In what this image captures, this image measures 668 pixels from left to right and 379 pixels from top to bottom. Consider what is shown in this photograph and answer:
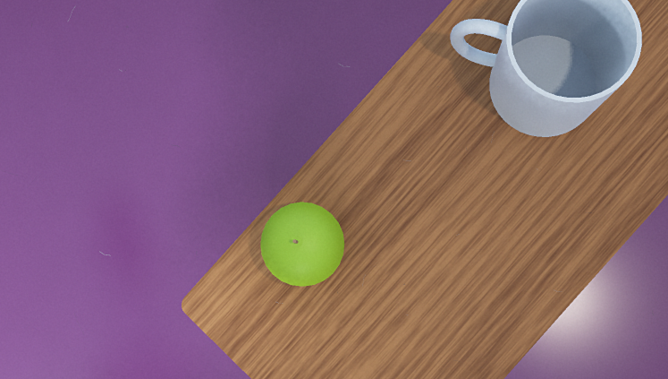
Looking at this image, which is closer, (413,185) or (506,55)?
(506,55)

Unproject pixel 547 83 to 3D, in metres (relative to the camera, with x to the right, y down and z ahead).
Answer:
(0.168, -0.083, 0.590)

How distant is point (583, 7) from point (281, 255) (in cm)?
27.7

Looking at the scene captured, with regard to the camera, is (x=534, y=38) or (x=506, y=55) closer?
(x=506, y=55)

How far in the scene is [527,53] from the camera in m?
0.595

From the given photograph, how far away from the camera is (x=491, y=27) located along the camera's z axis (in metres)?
0.505

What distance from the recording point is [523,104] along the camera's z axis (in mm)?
523

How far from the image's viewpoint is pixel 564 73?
1.936 feet

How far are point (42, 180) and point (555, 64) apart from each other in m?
0.434

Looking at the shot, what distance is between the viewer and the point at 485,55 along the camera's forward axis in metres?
0.571

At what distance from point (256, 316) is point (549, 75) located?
0.300 meters

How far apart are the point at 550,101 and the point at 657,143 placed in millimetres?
145

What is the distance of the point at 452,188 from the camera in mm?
592

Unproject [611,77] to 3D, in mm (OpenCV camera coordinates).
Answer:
(198, -80, 537)

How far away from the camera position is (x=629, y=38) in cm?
49.6

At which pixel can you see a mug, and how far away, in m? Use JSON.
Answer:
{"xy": [557, 54], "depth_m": 0.593}

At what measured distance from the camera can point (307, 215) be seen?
54.8 centimetres

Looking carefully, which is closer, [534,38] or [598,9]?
[598,9]
